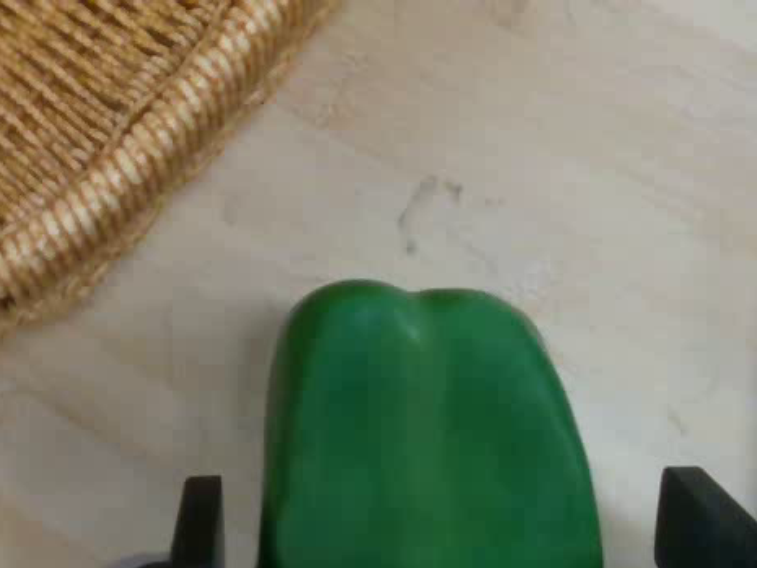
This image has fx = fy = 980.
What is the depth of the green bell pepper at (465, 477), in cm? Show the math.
Actual size ≈ 5.8 cm
Edges: (266, 462), (593, 487)
Size in the image = √((593 - 266)² + (487 - 462)²) = 328 px
Depth = focal length × actual size / size in the image = 980 × 5.8 / 328 = 17.3 cm
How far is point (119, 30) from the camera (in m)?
0.256
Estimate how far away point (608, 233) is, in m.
0.238
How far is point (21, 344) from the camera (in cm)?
24.2
